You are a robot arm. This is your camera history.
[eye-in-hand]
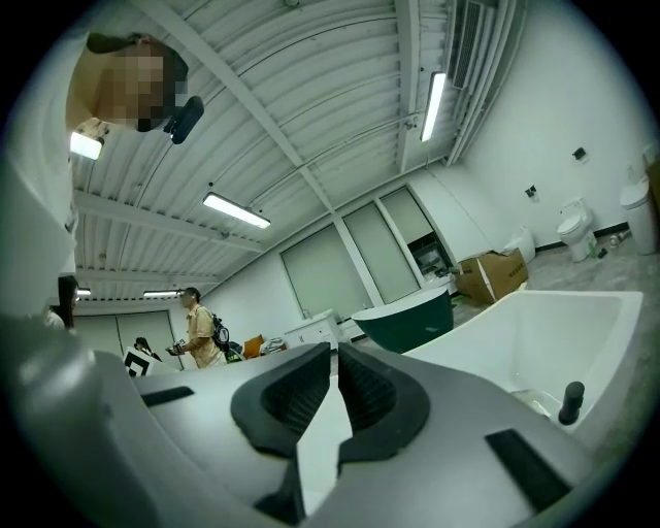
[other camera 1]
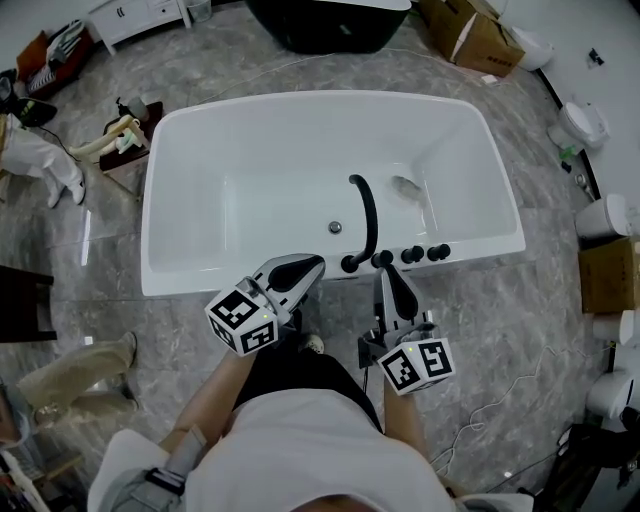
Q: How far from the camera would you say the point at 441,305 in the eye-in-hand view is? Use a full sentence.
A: The distance between the lens and the point at 441,305 in the eye-in-hand view is 1.51 m.
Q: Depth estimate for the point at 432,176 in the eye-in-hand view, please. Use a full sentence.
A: The point at 432,176 in the eye-in-hand view is at a depth of 2.81 m.
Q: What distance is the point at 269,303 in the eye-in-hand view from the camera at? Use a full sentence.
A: The point at 269,303 in the eye-in-hand view has a depth from the camera of 3.62 m.
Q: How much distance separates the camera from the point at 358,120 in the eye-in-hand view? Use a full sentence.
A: Looking through the camera, the point at 358,120 in the eye-in-hand view is about 1.61 m away.
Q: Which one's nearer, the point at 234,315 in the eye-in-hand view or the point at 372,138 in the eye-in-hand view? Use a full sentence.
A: From the camera's viewpoint, the closer of the point at 234,315 in the eye-in-hand view and the point at 372,138 in the eye-in-hand view is the point at 372,138 in the eye-in-hand view.
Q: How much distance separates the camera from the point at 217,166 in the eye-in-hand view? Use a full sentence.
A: Seen from the camera, the point at 217,166 in the eye-in-hand view lies at a depth of 1.41 m.
